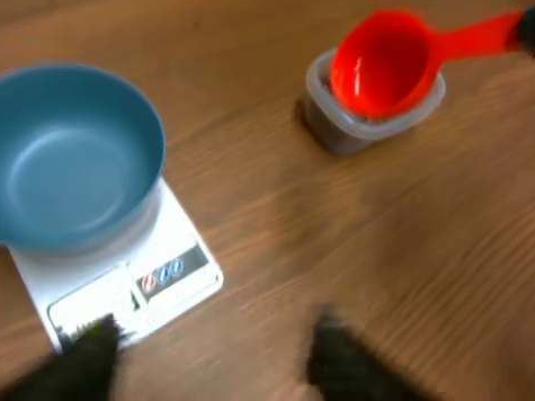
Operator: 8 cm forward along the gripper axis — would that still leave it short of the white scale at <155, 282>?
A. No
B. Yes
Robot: B.
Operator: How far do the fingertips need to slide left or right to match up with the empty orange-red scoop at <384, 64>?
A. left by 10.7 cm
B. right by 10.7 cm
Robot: B.
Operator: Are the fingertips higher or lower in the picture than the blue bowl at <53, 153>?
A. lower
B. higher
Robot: A.
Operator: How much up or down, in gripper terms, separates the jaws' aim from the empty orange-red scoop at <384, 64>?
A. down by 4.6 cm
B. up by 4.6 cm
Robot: B.
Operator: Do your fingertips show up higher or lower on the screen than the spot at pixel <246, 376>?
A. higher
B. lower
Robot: A.
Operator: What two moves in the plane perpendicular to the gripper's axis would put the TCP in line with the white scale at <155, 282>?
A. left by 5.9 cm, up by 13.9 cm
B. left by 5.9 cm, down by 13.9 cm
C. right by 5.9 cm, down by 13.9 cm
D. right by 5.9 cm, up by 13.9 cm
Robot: B.
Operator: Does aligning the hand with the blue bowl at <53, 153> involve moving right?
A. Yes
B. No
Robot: B.
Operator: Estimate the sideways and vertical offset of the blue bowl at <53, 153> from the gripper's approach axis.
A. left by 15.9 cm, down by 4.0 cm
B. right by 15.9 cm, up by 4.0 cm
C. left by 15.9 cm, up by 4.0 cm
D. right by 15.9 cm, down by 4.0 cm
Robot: A.
